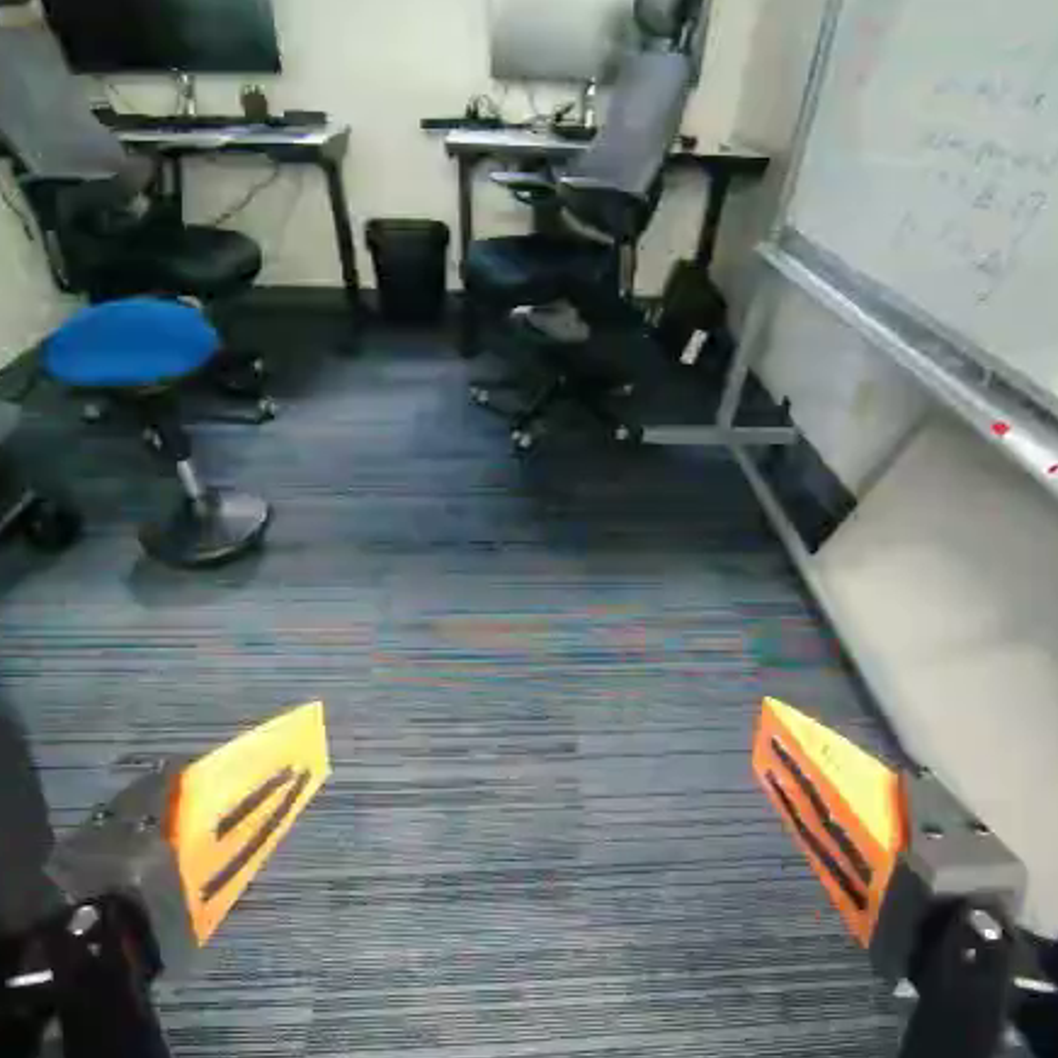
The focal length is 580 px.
### What's the actual width across the black bin @ (404, 246)?
A: 2.7 ft
B: 1.9 ft
C: 1.4 ft
D: 1.0 ft
D

### Out of the black monitor @ (117, 25) and the whiteboard @ (1047, 158), which is closer in?
A: the black monitor
B: the whiteboard
B

